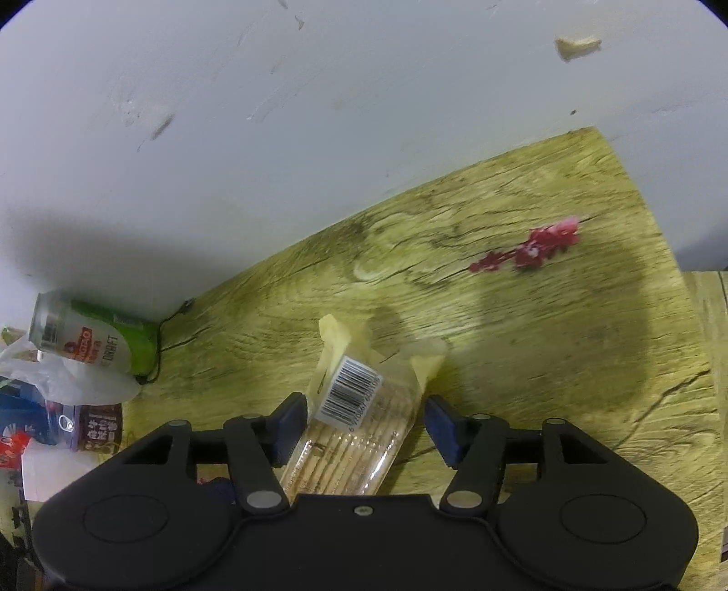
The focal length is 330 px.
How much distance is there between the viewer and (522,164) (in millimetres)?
188

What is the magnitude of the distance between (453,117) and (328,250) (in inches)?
5.13

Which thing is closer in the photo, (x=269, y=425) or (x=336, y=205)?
(x=269, y=425)

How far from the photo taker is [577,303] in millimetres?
153

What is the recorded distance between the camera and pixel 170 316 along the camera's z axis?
35.5cm

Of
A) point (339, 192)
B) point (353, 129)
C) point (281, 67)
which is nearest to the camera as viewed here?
point (281, 67)

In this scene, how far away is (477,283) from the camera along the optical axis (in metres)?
0.186

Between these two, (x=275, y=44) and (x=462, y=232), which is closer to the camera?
(x=275, y=44)

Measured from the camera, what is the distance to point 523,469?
130 millimetres

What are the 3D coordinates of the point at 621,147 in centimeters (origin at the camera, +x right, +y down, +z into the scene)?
(17.9, -12.2, 16.6)

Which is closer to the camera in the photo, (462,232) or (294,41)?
(294,41)

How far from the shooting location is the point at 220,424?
0.265 m

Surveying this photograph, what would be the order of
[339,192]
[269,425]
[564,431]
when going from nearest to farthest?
[564,431] → [269,425] → [339,192]

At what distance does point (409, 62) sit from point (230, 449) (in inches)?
7.07

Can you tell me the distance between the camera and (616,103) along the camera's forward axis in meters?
0.143

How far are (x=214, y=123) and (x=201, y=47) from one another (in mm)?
49

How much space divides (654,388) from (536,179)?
139 millimetres

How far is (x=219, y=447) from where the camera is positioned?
84 millimetres

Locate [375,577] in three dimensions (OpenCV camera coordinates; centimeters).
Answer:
(0.1, 3.7, 3.9)

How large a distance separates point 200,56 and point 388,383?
0.176 m

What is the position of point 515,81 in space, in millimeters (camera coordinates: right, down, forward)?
(83, -133, 142)

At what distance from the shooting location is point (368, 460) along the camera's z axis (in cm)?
13.0

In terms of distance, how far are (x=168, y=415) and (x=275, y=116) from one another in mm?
312
